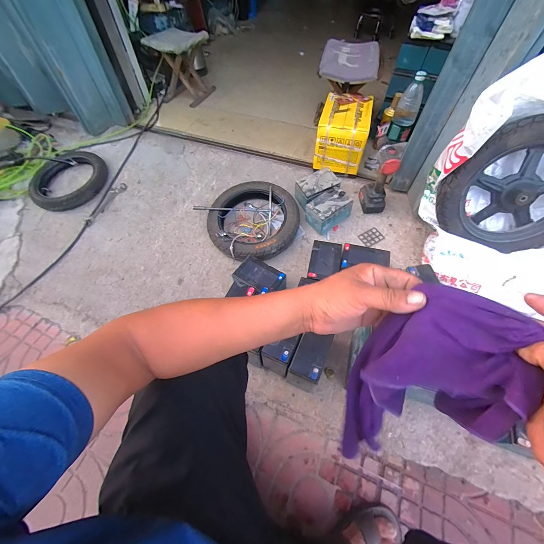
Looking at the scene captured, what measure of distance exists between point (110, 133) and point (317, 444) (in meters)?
1.65

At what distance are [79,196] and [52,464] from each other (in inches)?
45.92

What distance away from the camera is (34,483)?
17.8 centimetres

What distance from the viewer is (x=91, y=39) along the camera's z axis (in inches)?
48.39

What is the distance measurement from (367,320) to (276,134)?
49.51 inches

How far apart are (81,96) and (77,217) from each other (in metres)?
0.72

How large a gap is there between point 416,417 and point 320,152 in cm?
97.8

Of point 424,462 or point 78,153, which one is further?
point 78,153

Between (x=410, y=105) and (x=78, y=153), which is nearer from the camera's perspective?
(x=410, y=105)

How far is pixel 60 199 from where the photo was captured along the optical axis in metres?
1.02

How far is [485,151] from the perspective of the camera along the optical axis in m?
0.63

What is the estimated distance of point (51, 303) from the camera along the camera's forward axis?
0.90 metres

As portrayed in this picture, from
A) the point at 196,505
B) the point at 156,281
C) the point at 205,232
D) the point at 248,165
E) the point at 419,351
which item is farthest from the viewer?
the point at 248,165

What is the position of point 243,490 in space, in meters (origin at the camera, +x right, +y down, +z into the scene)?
(-0.044, 0.331, 0.384)

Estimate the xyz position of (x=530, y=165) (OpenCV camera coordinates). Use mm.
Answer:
(656, -270, 644)

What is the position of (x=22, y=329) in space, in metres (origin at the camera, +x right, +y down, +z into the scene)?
(-0.866, 0.201, 0.880)

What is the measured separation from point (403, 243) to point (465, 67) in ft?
1.73

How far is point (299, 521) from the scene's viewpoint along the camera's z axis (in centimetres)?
61.4

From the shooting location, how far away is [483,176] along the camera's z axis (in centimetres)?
68.3

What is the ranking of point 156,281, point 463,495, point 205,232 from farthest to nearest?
point 205,232 > point 156,281 > point 463,495

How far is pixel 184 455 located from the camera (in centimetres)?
36.0

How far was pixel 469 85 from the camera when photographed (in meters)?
0.73

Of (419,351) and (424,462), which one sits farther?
(424,462)
